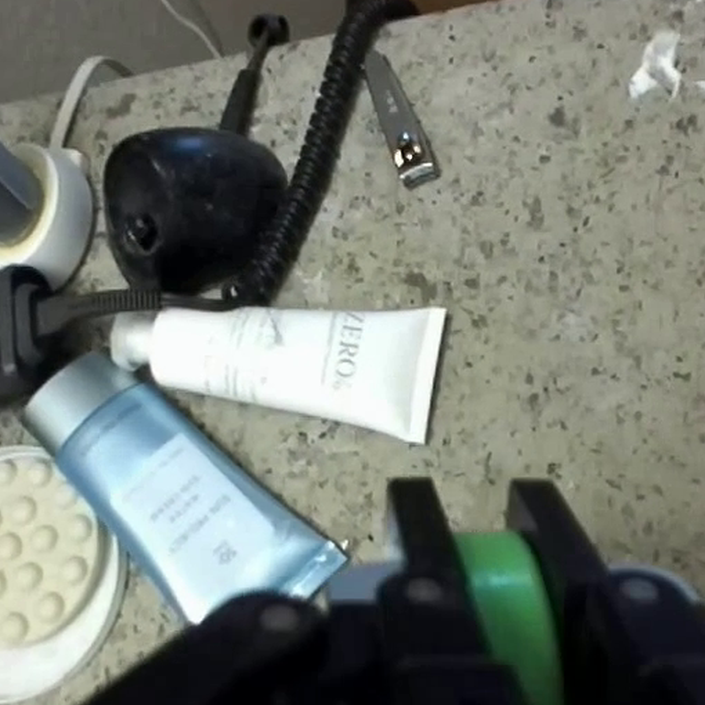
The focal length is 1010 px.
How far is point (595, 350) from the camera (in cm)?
32.5
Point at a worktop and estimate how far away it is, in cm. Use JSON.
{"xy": [635, 351], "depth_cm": 32.1}
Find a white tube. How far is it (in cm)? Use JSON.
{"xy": [289, 364], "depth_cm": 33.3}
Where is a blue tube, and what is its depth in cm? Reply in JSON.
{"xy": [192, 487], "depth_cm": 33.7}
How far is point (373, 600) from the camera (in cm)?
12.9
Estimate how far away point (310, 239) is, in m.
0.37
